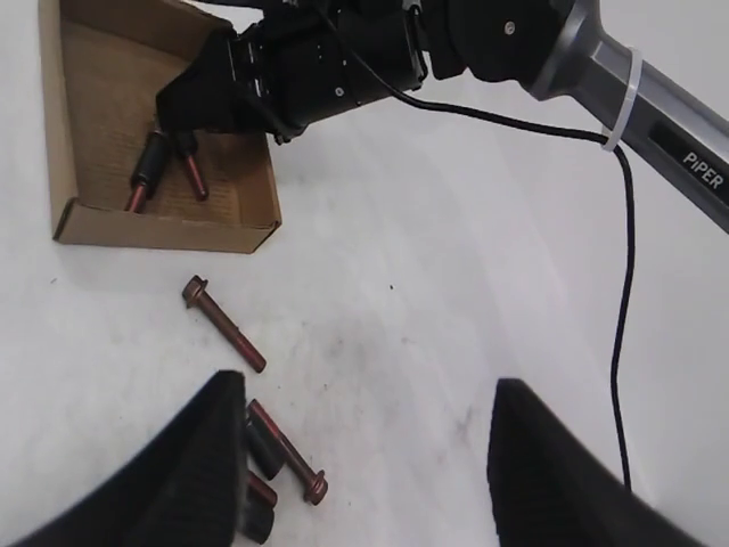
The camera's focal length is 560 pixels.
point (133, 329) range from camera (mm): 305
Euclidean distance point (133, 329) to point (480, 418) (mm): 276
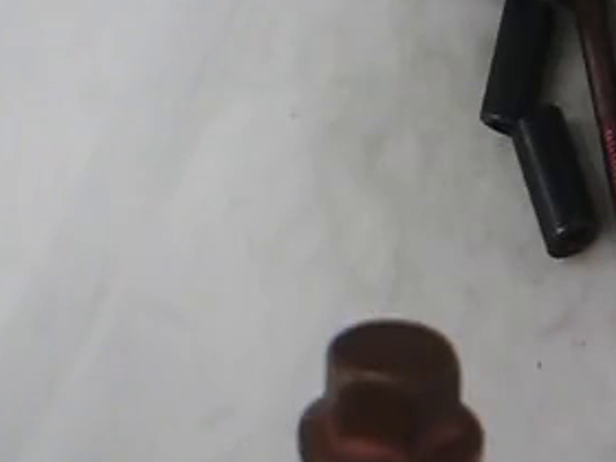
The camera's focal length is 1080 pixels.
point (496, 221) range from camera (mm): 322
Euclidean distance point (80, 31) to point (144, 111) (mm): 67
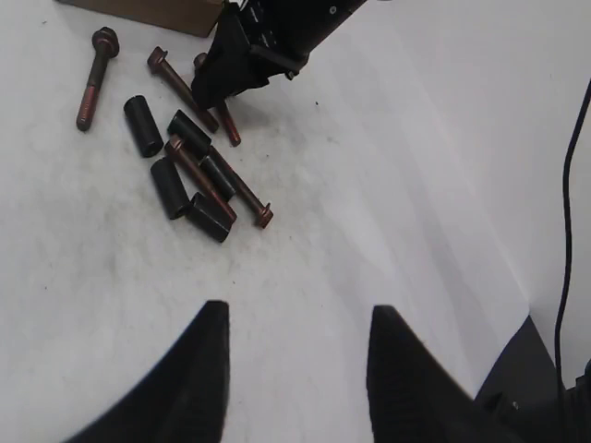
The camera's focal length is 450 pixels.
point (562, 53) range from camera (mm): 529
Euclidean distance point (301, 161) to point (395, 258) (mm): 126
